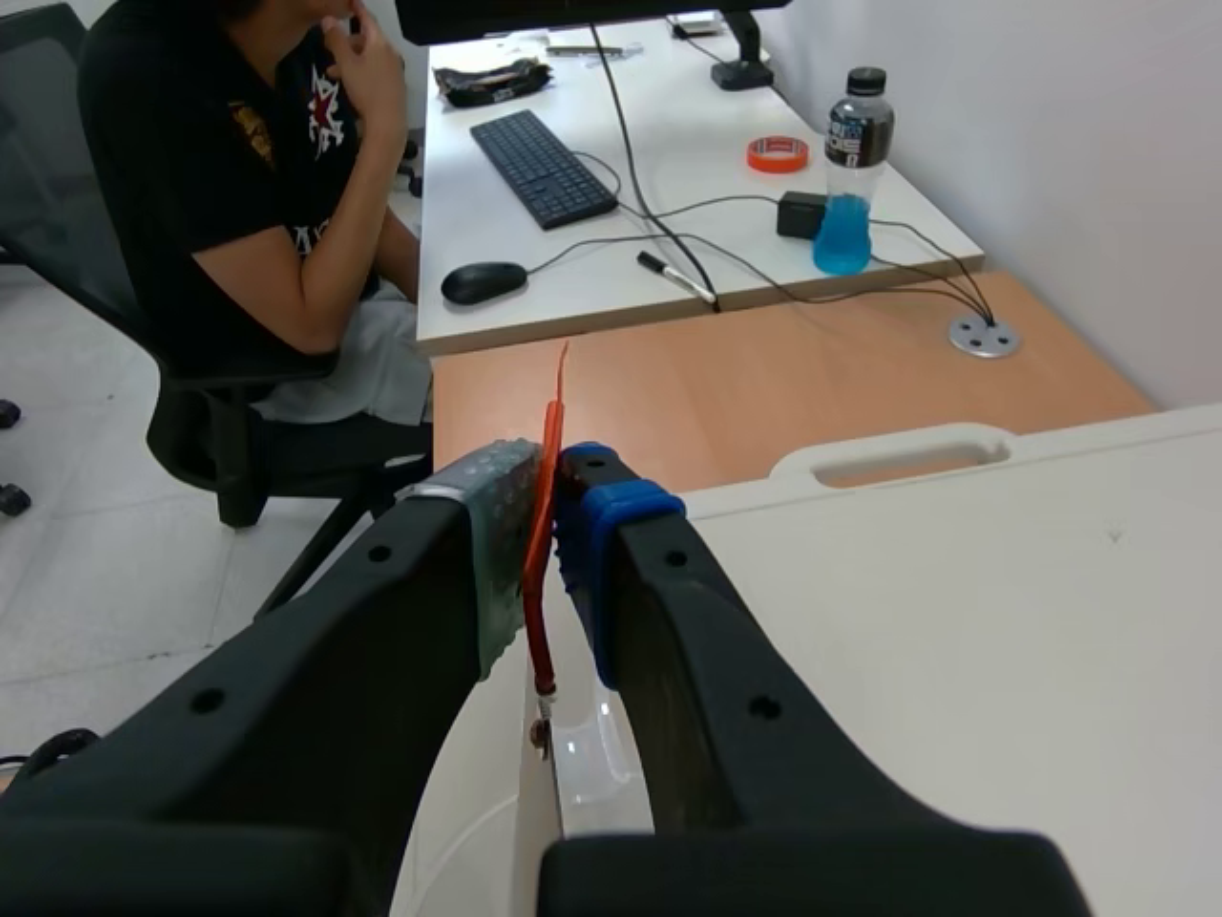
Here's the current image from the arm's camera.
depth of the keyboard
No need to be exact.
1076mm
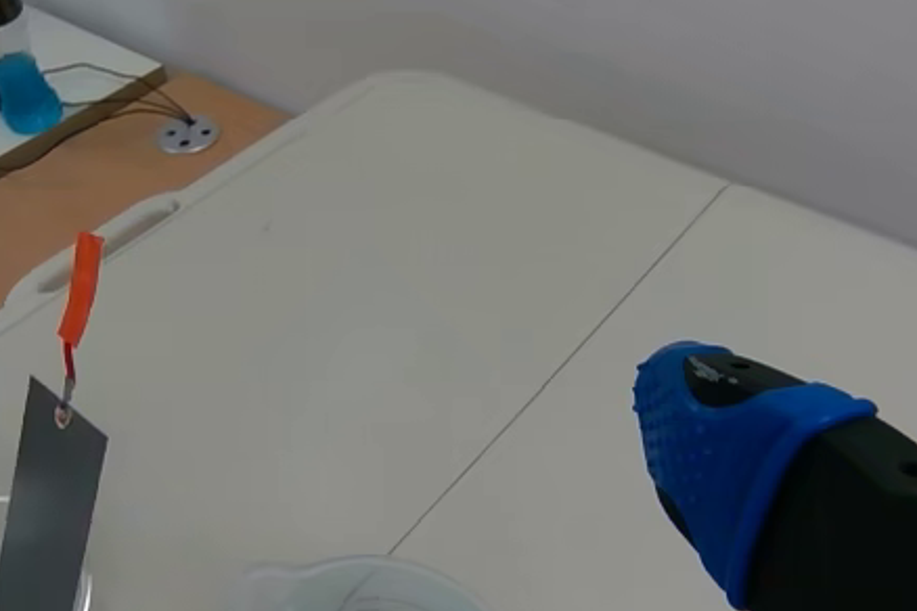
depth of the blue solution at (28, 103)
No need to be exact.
961mm
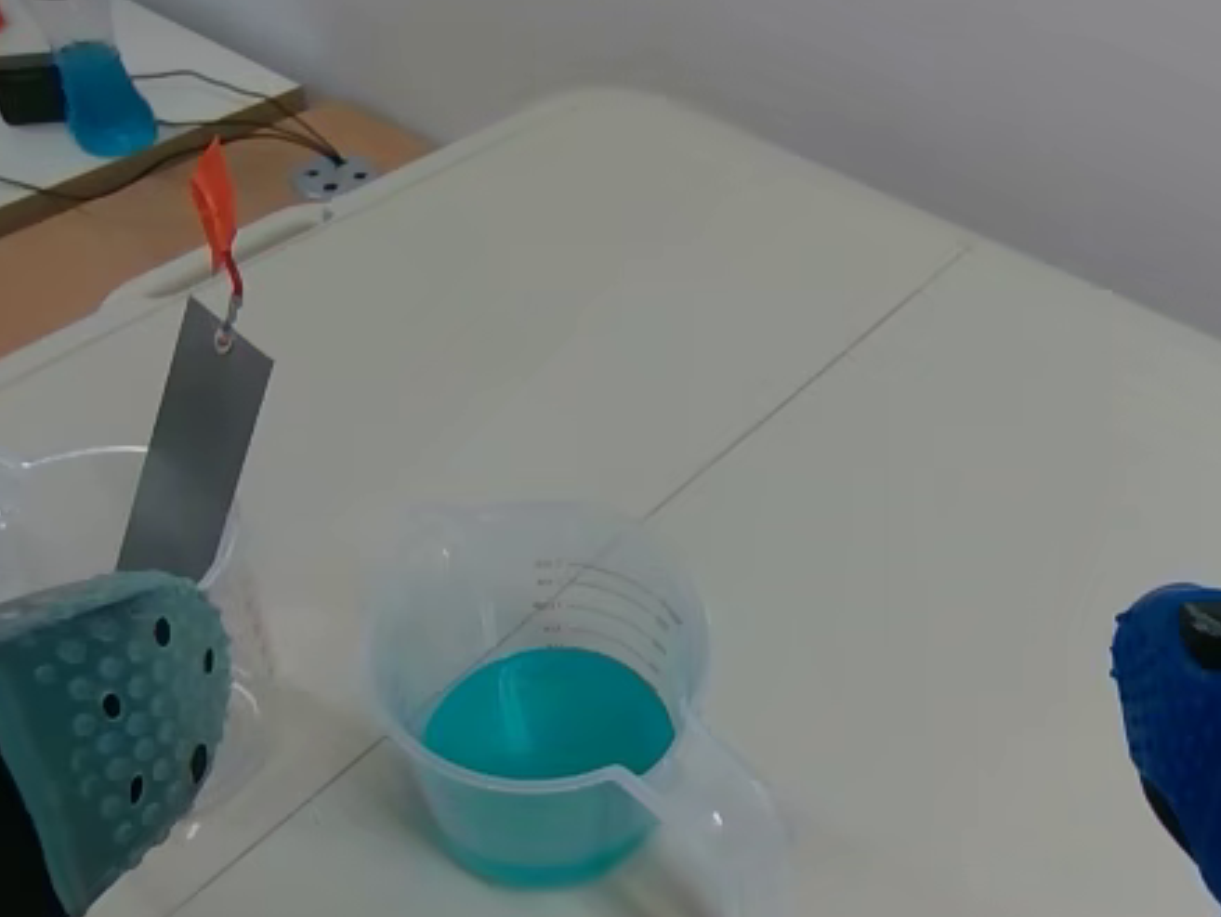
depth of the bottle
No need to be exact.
864mm
